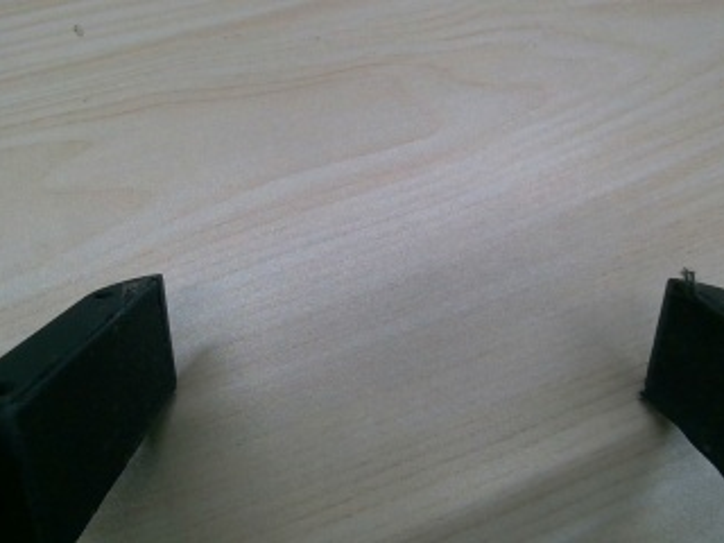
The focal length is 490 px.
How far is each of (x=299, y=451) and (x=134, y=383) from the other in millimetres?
33

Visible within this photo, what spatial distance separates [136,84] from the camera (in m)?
0.134

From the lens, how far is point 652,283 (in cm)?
10.5

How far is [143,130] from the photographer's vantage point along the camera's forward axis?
12.6cm

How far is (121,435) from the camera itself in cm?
7.0

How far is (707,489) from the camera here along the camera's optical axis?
0.087m

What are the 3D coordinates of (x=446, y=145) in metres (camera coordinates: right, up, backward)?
(0.021, 0.032, -0.123)

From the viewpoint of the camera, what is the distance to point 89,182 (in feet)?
0.390

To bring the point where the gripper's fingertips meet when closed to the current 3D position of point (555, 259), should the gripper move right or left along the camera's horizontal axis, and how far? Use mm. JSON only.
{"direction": "right", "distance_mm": 32}

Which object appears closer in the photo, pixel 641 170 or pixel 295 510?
pixel 295 510

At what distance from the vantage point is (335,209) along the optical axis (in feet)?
0.376

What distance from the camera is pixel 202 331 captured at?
102 mm

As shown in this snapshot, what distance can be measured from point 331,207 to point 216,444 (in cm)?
5.7

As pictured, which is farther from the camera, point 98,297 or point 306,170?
point 306,170

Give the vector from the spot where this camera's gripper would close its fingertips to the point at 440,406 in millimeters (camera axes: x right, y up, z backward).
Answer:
(4, -20, 18)

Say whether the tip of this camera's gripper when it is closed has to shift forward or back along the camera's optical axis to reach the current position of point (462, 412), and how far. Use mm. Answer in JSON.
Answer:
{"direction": "back", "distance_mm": 19}

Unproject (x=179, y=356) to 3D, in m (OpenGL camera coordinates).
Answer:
(-0.037, -0.017, -0.100)

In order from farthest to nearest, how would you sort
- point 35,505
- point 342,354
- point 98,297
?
point 342,354 > point 98,297 > point 35,505

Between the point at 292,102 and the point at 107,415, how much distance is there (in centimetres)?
9.2

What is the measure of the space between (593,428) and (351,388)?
0.153 ft

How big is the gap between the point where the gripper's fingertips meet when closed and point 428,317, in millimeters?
11

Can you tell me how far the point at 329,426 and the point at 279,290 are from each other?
0.100ft

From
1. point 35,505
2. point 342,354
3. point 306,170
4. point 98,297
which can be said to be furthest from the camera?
point 306,170

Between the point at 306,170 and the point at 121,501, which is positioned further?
the point at 306,170

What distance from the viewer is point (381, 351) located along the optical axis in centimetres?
9.9

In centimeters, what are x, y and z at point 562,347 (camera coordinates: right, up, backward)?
(4.1, -1.5, -9.9)

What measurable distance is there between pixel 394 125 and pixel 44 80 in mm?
98
